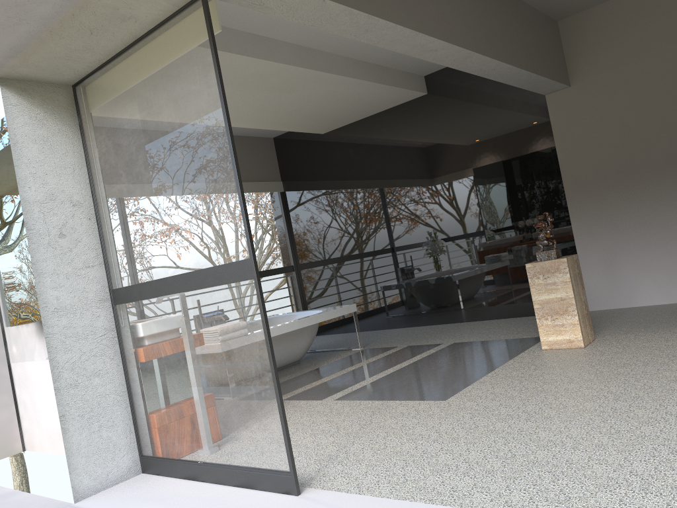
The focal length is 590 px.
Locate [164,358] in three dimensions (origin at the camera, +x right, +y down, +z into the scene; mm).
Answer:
(-668, 422, 2248)

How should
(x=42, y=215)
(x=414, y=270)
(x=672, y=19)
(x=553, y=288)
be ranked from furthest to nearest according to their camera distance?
(x=414, y=270) > (x=672, y=19) > (x=553, y=288) > (x=42, y=215)

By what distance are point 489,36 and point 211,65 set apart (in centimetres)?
219

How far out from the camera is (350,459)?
9.72ft

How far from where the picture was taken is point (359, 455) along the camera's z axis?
9.84ft

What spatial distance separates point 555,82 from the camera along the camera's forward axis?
5695mm

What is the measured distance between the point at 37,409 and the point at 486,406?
330 centimetres

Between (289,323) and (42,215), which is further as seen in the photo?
(289,323)

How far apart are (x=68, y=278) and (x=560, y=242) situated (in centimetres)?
489

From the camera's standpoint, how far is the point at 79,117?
345 centimetres

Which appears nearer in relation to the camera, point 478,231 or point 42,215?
point 42,215

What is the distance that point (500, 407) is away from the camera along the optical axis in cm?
336

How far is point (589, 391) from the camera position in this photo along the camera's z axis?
3.33 m

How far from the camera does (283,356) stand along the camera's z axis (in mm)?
6024

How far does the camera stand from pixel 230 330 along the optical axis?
5.18ft

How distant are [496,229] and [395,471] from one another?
14.6 ft

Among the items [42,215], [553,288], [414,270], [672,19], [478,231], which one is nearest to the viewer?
[42,215]

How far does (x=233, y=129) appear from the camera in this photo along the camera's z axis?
780cm

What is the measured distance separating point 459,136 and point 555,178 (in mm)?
1231

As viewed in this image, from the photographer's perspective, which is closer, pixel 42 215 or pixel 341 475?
pixel 341 475

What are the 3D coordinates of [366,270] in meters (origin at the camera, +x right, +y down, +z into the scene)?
(0.38, 0.31, 7.89)

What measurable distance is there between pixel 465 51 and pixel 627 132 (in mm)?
2436

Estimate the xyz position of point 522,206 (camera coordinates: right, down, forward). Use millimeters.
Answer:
(2028, -456, 6459)
